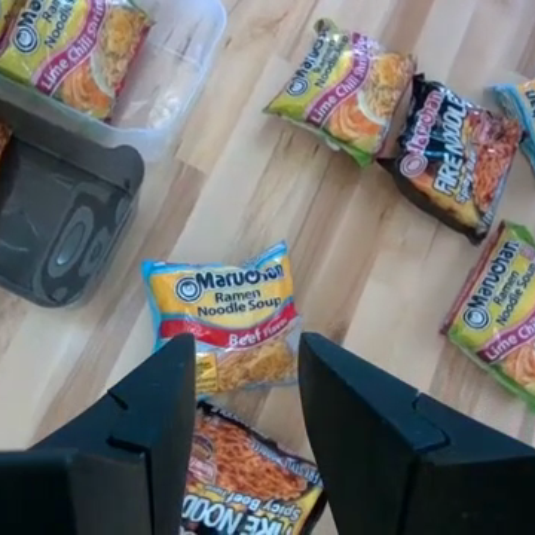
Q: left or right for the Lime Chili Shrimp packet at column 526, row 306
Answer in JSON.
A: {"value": "right"}
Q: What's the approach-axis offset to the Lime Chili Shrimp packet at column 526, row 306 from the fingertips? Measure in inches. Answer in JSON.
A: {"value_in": 11.2}
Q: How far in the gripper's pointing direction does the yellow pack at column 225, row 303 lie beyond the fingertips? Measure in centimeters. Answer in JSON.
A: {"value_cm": 25.9}
